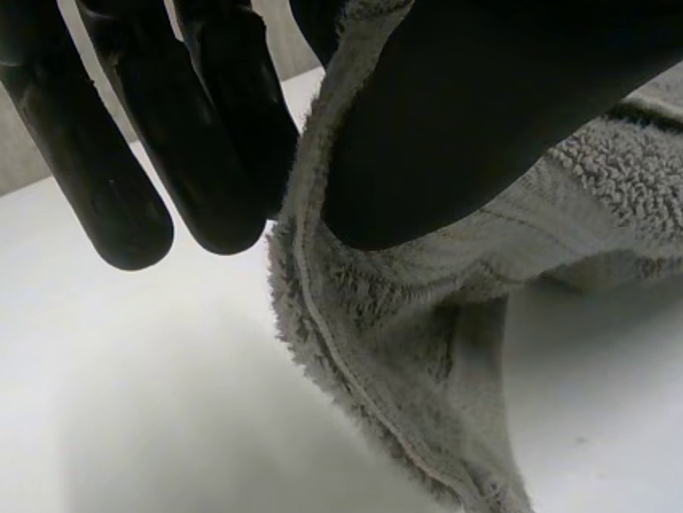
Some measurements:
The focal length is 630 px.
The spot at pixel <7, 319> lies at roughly 41.3 cm from the camera.
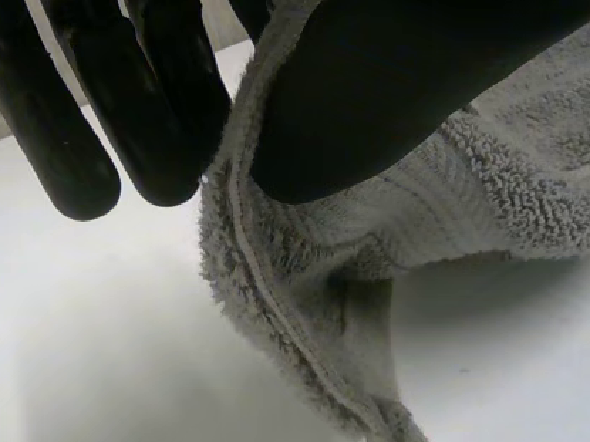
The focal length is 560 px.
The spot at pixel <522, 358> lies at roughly 23.0 cm from the camera.
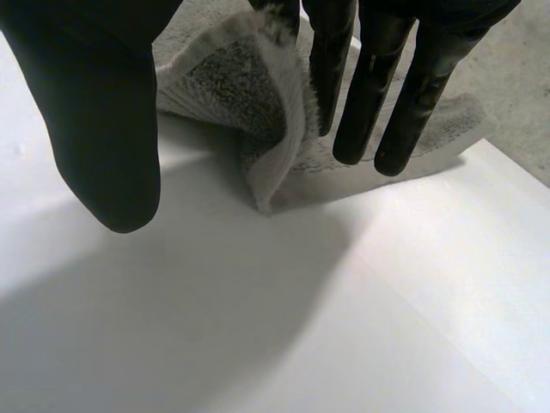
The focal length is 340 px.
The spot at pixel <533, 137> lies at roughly 55.0 cm from the camera.
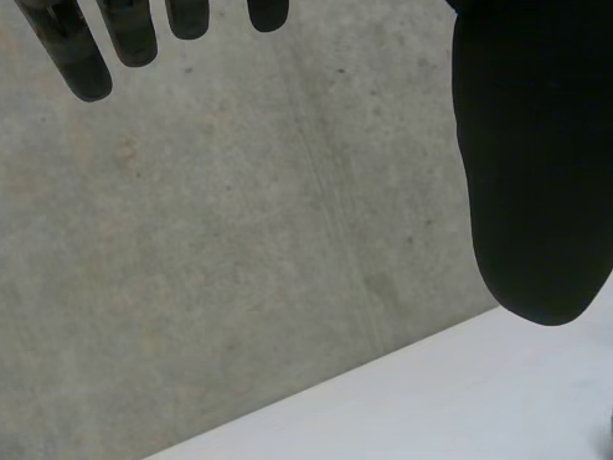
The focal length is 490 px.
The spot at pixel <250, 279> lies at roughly 69.7 cm from the camera.
